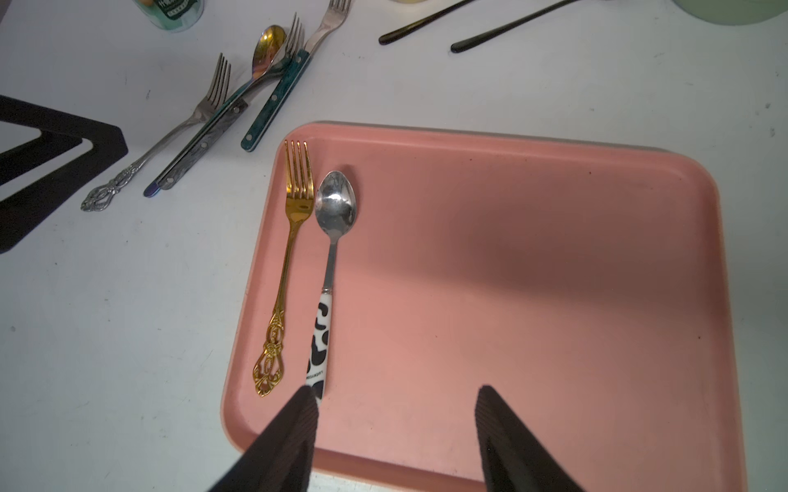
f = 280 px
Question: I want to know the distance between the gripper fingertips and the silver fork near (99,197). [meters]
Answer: 0.366 m

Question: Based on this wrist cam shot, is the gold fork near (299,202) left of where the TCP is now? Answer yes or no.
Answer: yes

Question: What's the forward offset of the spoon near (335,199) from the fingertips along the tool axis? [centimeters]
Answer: 17.0 cm

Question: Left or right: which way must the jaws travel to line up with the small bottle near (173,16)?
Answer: left

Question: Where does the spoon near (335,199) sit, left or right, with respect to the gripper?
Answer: left

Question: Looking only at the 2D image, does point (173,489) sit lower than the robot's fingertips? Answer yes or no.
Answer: yes

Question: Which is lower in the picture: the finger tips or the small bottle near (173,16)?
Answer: the finger tips

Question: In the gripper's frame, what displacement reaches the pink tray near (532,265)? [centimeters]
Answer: 11.6 cm to the right; 3.3 cm down; 14.1 cm forward

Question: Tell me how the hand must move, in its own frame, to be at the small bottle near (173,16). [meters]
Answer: 0.246 m to the left; 0.161 m up; 0.311 m forward

